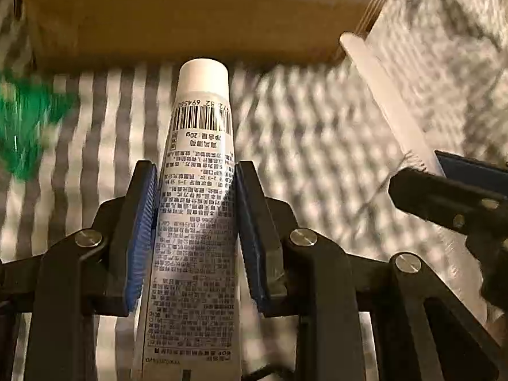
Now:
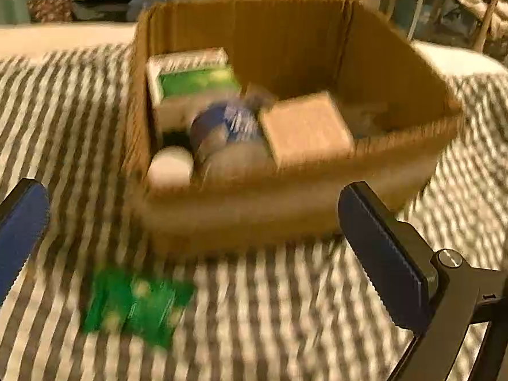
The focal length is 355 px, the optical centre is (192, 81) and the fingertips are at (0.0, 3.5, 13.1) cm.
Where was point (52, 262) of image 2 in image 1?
out of view
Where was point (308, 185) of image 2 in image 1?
out of view
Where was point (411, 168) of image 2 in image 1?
out of view
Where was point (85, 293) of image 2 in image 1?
out of view
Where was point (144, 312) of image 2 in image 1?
[6, 123]
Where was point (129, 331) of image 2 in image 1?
out of view
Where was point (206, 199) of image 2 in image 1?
out of view
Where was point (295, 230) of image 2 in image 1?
[208, 33]
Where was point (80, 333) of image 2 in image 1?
out of view
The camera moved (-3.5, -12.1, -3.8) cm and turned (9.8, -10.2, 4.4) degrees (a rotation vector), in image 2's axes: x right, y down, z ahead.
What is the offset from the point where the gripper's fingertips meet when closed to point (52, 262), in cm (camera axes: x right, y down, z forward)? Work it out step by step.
In image 1: out of view, so can't triangulate
Estimated depth ≈ 26.9 cm
Right of the camera ≈ -12.5 cm
Down from the camera ≈ 16.1 cm
Offset = (right, down, depth) − fingertips = (-12.5, 16.1, 26.9) − (0.0, 3.5, 13.1) = (-12.5, 12.6, 13.8) cm
Would the fingertips close on that exact spot? no
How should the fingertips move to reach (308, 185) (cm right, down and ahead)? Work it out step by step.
In image 1: out of view, so can't triangulate
Estimated depth ≈ 22.3 cm
Right of the camera ≈ 7.9 cm
Down from the camera ≈ 7.0 cm
Offset = (right, down, depth) − fingertips = (7.9, 7.0, 22.3) − (0.0, 3.5, 13.1) = (7.9, 3.5, 9.2) cm
Would the fingertips close on that exact spot? no
